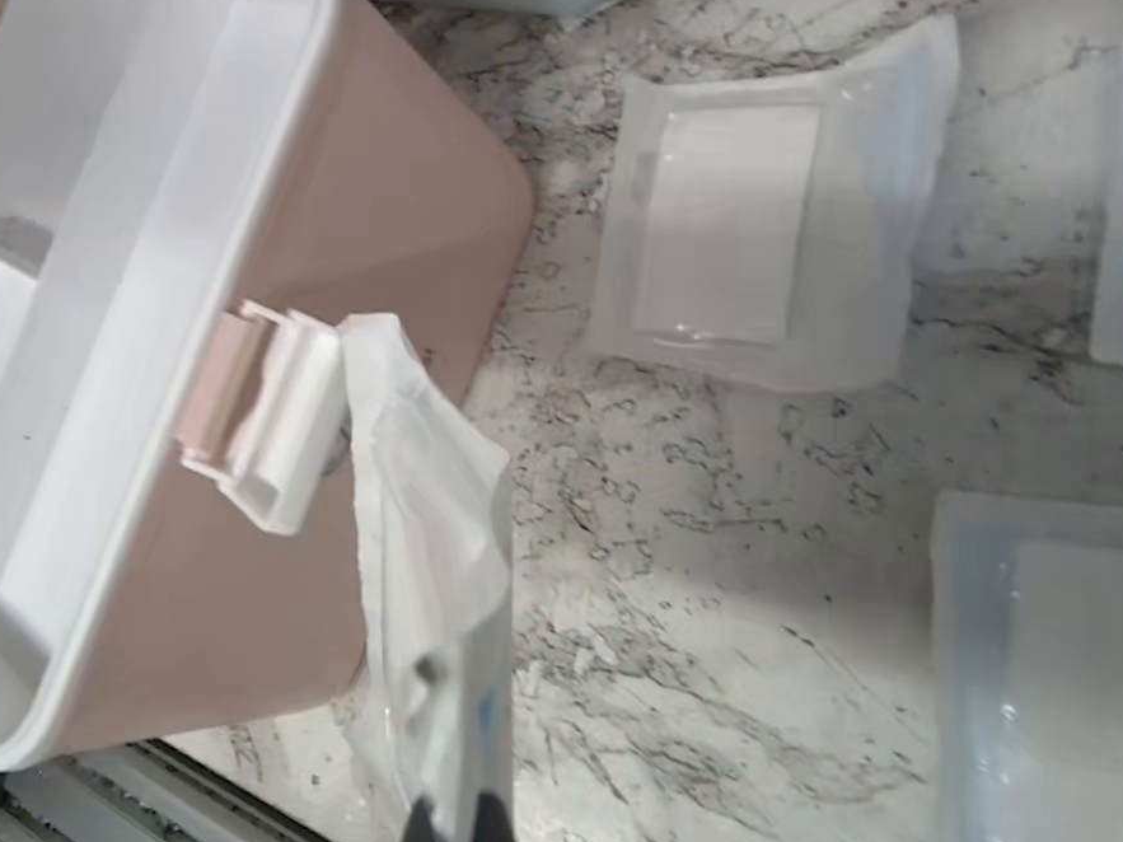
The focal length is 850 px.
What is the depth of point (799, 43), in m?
0.291
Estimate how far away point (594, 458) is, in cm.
29.3
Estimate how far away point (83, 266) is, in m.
0.266
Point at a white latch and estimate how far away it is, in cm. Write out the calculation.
Pixel: (266, 449)
Endpoints: (230, 500), (306, 316)
Apparent size = sqrt((306 - 230)^2 + (500 - 316)^2) = 199 px
Actual size: about 4.6 cm
Depth = focal length * actual size / apparent size = 850 * 4.6 / 199 = 19.6 cm
